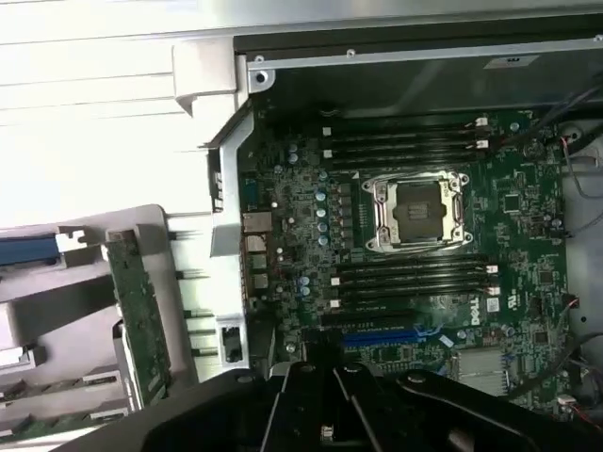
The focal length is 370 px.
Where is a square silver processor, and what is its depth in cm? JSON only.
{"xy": [417, 206], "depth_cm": 35.4}
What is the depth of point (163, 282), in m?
0.369
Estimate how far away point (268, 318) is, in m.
0.346
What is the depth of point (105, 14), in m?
0.368
